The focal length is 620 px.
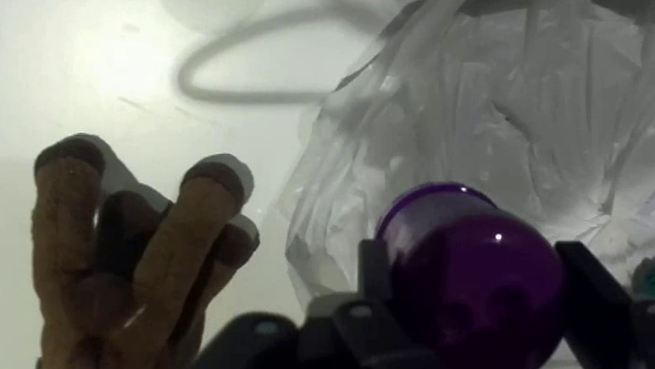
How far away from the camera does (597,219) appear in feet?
1.104

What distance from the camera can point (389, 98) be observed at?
281mm

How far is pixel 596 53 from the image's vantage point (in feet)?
1.036

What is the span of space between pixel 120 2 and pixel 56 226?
109 millimetres

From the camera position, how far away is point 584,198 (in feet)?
1.098

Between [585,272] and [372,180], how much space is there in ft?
0.536

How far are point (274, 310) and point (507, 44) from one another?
19.2cm

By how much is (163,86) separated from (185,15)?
0.119 feet

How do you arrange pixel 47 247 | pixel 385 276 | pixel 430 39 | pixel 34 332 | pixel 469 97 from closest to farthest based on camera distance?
1. pixel 385 276
2. pixel 47 247
3. pixel 430 39
4. pixel 469 97
5. pixel 34 332

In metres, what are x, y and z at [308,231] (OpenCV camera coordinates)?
(-0.010, 0.025, 0.330)

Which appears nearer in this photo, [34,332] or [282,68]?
[282,68]

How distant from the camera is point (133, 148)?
1.050ft

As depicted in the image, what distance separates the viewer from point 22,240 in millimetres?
329

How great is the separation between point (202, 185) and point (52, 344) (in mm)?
93

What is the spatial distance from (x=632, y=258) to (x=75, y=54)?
12.49 inches

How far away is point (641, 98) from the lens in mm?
324

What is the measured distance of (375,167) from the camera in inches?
11.63

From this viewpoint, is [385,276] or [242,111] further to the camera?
[242,111]

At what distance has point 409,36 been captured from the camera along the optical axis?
12.27 inches

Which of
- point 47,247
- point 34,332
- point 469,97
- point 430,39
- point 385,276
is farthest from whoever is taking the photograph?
point 34,332

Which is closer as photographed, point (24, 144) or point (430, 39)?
point (430, 39)

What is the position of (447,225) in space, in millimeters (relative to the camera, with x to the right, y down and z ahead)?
(30, 10, 154)

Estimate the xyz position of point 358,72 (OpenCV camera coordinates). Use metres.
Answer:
(0.016, -0.057, 0.317)
